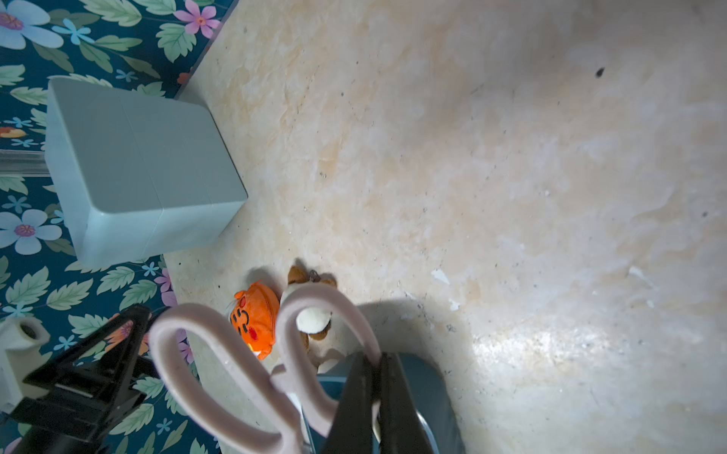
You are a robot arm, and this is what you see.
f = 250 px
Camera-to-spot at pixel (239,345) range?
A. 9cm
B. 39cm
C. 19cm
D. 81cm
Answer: A. 9cm
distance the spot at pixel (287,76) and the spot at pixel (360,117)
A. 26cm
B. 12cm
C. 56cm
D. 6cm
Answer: B. 12cm
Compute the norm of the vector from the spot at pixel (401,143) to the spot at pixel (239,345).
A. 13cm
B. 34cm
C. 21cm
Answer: C. 21cm
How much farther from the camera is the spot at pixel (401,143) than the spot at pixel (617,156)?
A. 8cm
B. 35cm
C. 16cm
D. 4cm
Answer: A. 8cm
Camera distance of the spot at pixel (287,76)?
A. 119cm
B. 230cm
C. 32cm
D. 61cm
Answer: C. 32cm
